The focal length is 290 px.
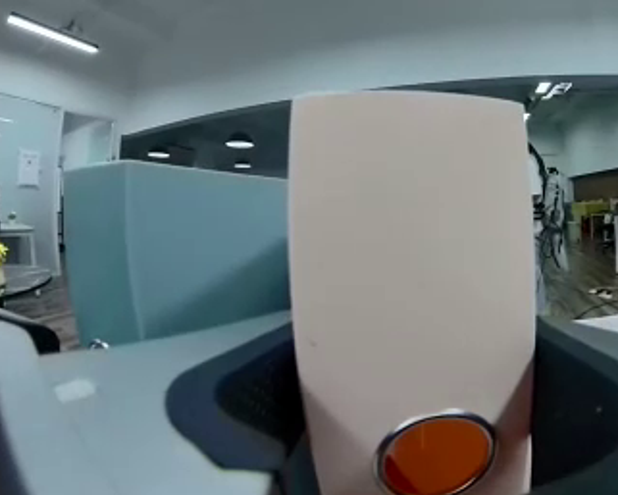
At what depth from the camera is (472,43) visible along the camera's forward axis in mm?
1881

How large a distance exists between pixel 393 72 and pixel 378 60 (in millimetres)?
213

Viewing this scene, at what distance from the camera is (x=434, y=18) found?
2.011 metres

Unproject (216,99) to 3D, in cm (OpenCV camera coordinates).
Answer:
(-125.0, -174.4, 348.0)

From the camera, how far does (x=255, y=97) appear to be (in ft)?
10.380

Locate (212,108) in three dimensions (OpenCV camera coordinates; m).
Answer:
(-1.292, -1.633, 3.530)

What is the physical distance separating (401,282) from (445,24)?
9.919 feet

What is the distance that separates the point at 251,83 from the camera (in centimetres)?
317.4

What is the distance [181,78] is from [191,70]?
0.216 meters

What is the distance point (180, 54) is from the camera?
12.418 feet

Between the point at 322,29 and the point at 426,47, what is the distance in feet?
3.895

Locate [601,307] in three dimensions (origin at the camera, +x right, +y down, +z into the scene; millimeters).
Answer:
(2302, 681, 1657)

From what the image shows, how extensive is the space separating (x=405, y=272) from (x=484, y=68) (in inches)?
109.35

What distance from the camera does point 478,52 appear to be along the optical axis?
73.80 inches

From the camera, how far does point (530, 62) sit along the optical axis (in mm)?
1645

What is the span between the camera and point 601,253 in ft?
9.524

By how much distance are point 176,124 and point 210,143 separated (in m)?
1.643

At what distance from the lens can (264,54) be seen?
9.930ft
